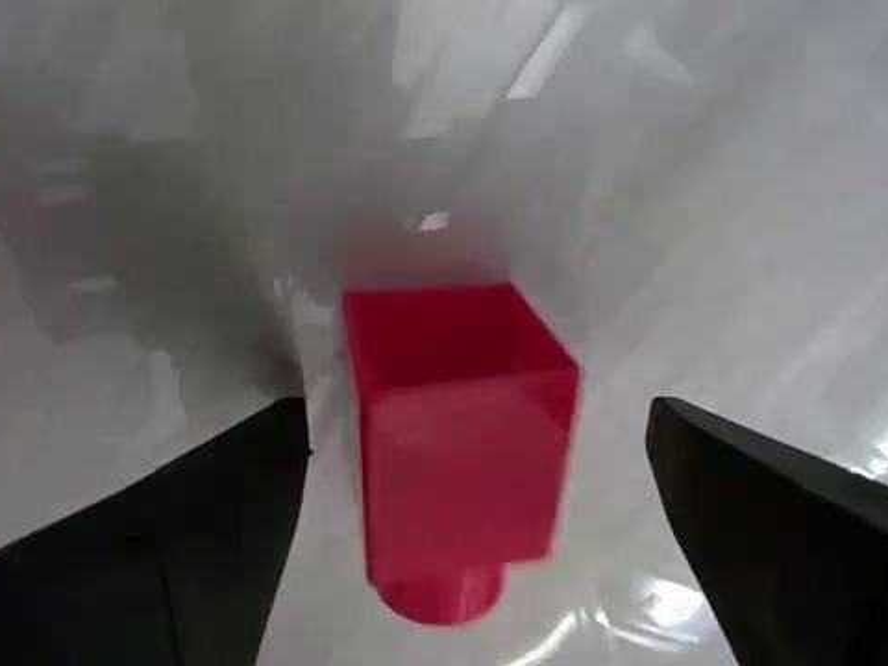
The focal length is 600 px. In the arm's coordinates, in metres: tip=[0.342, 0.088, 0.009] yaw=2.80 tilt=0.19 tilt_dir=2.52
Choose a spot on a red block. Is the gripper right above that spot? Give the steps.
Red block: pixel (450, 435)
Spot straight below the gripper: (480, 436)
Offset right in the picture ~ -0.010 m
Offset up in the picture ~ 0.012 m
Picture right, in the arm's axes = (cos(yaw), sin(yaw)) = (cos(2.80), sin(2.80)) = (-0.942, 0.335)
Picture up, in the arm's axes = (-sin(yaw), cos(yaw)) = (-0.335, -0.942)
Move = offset right * picture right + offset up * picture up = -0.010 * (-0.942, 0.335) + 0.012 * (-0.335, -0.942) = (0.005, -0.015) m
New position = tip + move = (0.342, 0.088) + (0.005, -0.015) = (0.347, 0.073) m
Distance to move = sqrt(0.005**2 + (-0.015)**2) = 0.016 m
Lined up (within 0.02 m)? 0.016 < 0.02, so yes
